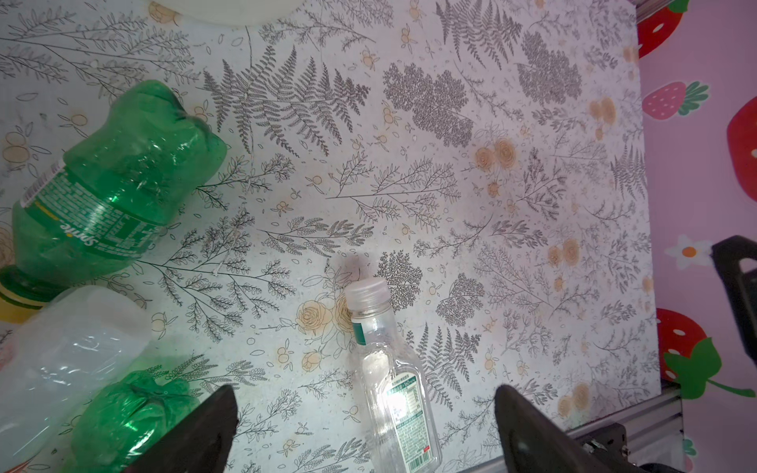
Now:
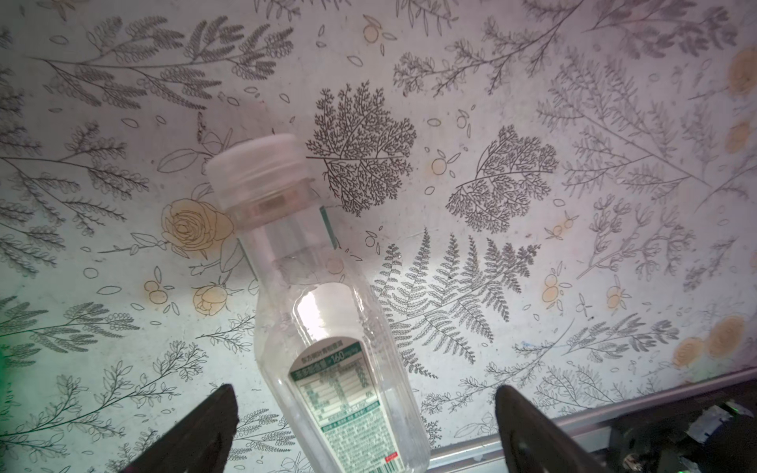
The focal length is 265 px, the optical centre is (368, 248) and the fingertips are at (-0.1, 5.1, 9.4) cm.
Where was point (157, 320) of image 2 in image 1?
[278, 374]
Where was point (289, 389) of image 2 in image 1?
[384, 400]
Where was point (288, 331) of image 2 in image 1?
[385, 368]
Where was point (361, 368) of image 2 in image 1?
[415, 390]
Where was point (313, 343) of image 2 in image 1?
[397, 375]
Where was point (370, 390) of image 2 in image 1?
[418, 403]
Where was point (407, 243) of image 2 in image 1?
[417, 330]
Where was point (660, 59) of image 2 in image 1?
[520, 248]
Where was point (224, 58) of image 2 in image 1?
[343, 236]
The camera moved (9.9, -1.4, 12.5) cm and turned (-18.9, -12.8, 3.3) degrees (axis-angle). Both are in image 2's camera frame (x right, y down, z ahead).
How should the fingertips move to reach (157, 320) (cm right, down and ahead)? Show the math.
Match in image 1: (278, 374)
Lens distortion: small
Corrected for the turn = (278, 374) rotated by (18.9, 12.8, -3.3) degrees = (350, 278)
Shift in x = 350 - 157 = 193 px
Pixels from centre = 350 - 368 = -18 px
Depth = (focal length × move right - pixels from centre × move ahead) / shift = (265 × 9.9 - (-18) × 12.5) / 193 = (2623.5 - (-225)) / 193 = 2848.5 / 193 = 14.8 cm
Right of the camera ≈ -11.8 cm
Down from the camera ≈ 3.7 cm
From the fingertips = (right, down, depth) - fingertips = (-11.8, 3.7, 14.8) - (-0.1, 5.1, 9.4) = (-11.7, -1.4, 5.4) cm
Between the fingers? no
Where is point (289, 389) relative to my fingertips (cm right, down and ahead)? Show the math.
Match in image 1: (384, 400)
Lens distortion: small
Corrected for the turn = (384, 400) rotated by (18.9, 12.8, -3.3) degrees = (446, 300)
Shift in x = 446 - 289 = 157 px
Pixels from centre = 446 - 368 = 78 px
Depth = (focal length × move right - pixels from centre × move ahead) / shift = (265 × 9.9 - 78 × 12.5) / 157 = (2623.5 - 975) / 157 = 1648.5 / 157 = 10.5 cm
Right of the camera ≈ -3.0 cm
Down from the camera ≈ 5.1 cm
From the fingertips = (right, down, depth) - fingertips = (-3.0, 5.1, 10.5) - (-0.1, 5.1, 9.4) = (-2.9, 0.0, 1.1) cm
Between the fingers? maybe
